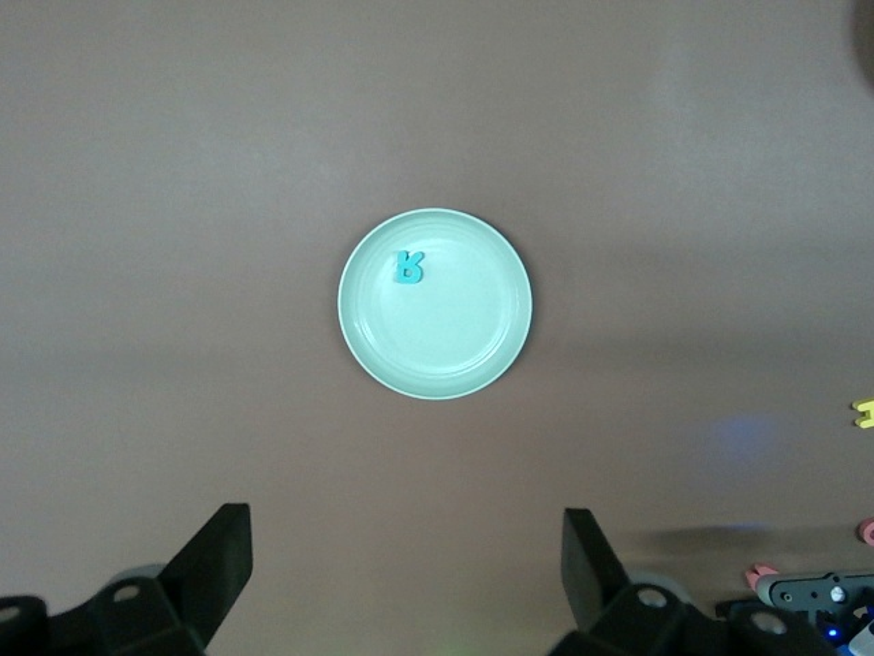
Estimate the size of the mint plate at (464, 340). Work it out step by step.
Actual span: about 20.0 cm
Edges: (366, 236), (503, 372)
Span in the image = sqrt((503 - 366)^2 + (372 - 236)^2) = 193 px
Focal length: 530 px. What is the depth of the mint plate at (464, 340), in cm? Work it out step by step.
Depth = focal length * actual span / span in the image = 530 * 20.0 / 193 = 54.9 cm
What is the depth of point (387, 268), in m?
0.560
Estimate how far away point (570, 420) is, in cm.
59.5
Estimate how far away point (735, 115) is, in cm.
51.9
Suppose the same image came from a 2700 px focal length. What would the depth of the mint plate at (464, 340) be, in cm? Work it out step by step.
Depth = focal length * actual span / span in the image = 2700 * 20.0 / 193 = 279.8 cm
